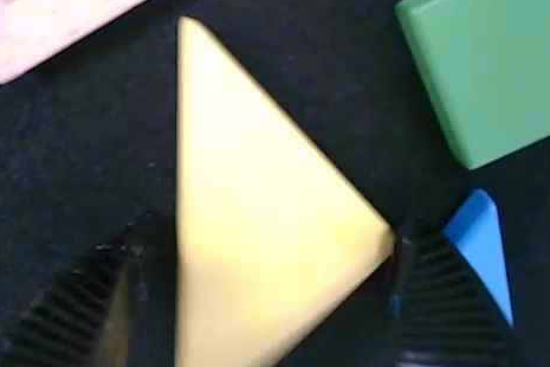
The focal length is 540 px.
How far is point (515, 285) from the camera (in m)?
0.132
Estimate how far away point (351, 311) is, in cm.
13.7
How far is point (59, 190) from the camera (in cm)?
11.5
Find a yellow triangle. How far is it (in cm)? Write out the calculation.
Location: (263, 252)
Opposite edges: (177, 227), (389, 229)
Size in pixels = √((389 - 177)² + (229 - 227)²) = 212 px
Actual size ≈ 4.5 cm
Distance from the camera = focal length × actual size / size in pixels = 540 × 4.5 / 212 = 11.5 cm
